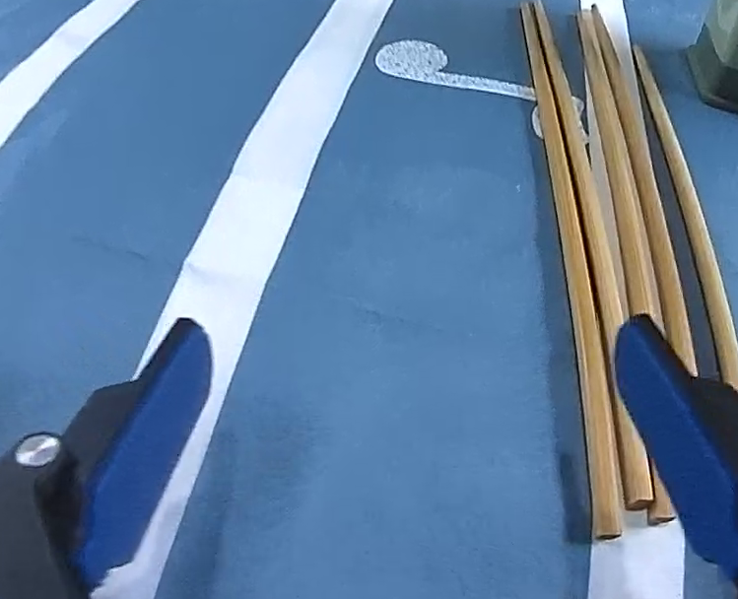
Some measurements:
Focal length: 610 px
Of the point at <716, 38> and the point at <727, 270>, which has the smaller depth?
The point at <727, 270>
Work out how far the point at <127, 533> is from the camera's viewpoint. (Unit: mm)
Around 80 mm
which of the point at <449, 100> and the point at <114, 280> does the camera see from farther away
The point at <449, 100>
